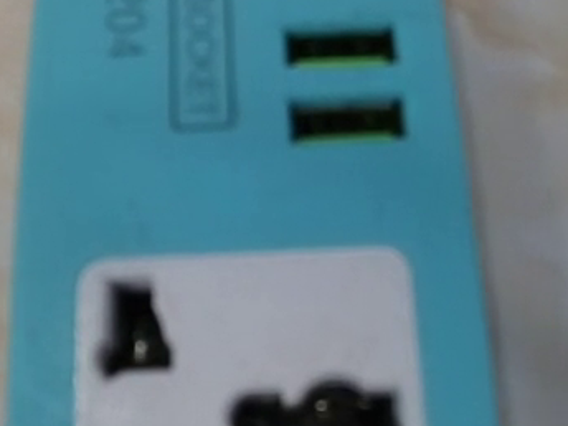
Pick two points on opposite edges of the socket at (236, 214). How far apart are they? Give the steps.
True span ~ 4.7 cm
Edges: (18, 214), (471, 214)
Span in pixels = 471 - 18 = 453 px
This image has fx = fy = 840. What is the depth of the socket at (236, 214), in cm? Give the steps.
Depth = focal length * true span / span in pixels = 840 * 4.7 / 453 = 8.7 cm
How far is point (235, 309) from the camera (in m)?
0.081
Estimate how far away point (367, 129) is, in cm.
9.3
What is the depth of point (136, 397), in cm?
7.9
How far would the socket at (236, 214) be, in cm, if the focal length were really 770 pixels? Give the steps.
Depth = focal length * true span / span in pixels = 770 * 4.7 / 453 = 8.0 cm
